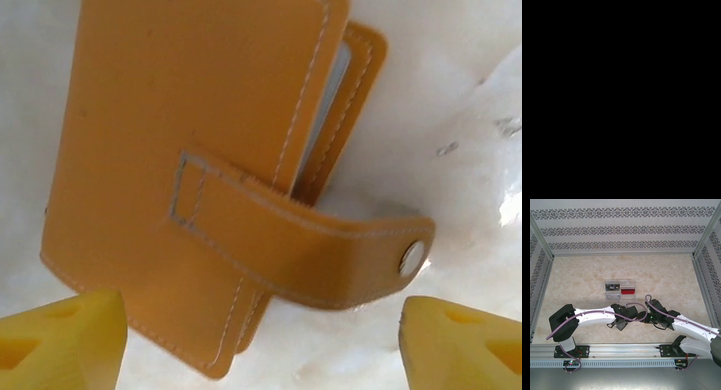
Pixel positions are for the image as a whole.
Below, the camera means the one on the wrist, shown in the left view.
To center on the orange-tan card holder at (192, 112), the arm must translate left.
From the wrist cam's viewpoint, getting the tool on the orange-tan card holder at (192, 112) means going up.
